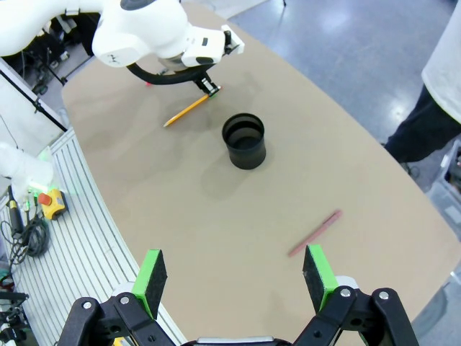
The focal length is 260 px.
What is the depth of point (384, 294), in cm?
8.4
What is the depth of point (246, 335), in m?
0.454
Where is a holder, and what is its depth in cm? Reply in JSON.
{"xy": [243, 140], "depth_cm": 55.9}
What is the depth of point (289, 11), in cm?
206.5
